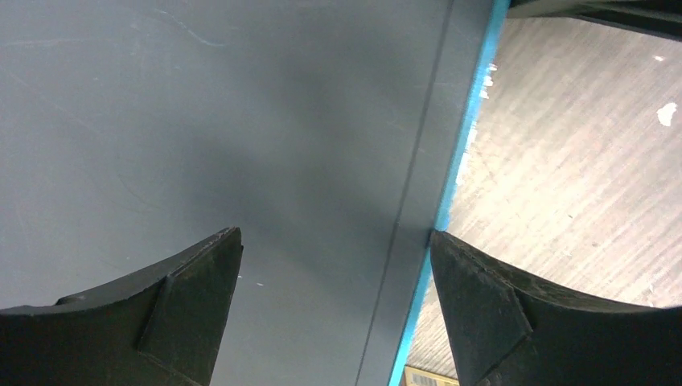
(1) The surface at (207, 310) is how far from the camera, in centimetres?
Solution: 11.3 cm
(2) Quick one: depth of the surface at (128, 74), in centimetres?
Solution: 15.1 cm
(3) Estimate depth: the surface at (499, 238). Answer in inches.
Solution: 7.6 in
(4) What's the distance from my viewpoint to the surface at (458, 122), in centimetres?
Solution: 14.0 cm
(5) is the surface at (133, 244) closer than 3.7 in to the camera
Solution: nope
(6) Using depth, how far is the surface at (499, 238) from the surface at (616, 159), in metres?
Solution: 0.070 m
